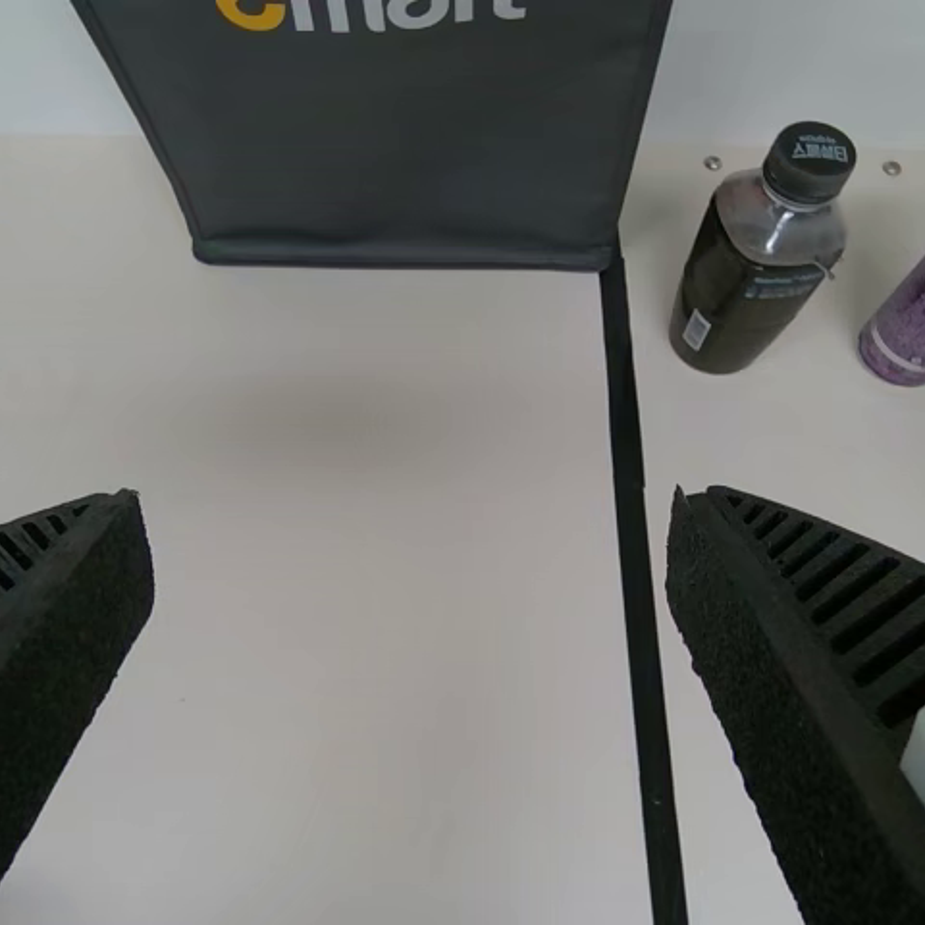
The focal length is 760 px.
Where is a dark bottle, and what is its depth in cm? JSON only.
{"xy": [773, 232], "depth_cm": 39.2}
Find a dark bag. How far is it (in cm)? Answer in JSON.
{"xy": [438, 133], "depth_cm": 44.5}
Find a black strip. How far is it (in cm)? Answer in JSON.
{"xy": [665, 868], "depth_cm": 38.5}
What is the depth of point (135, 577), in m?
0.109
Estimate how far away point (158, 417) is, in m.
0.493
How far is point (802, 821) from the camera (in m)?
0.073
